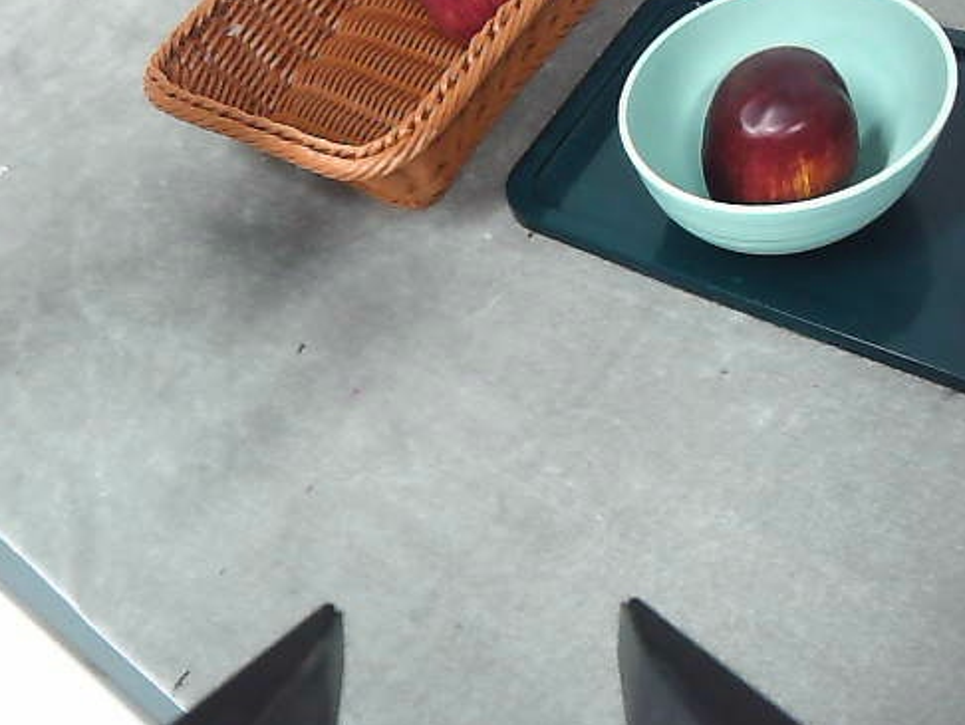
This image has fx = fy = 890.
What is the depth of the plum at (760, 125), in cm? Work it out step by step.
True size ~ 5.4 cm
Opposite edges: (705, 125), (856, 125)
Apparent size = 856 - 705 = 151 px
Distance = focal length * true size / apparent size = 890 * 5.4 / 151 = 31.8 cm
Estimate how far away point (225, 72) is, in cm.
49.5
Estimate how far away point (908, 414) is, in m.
0.324
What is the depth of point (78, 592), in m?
0.400
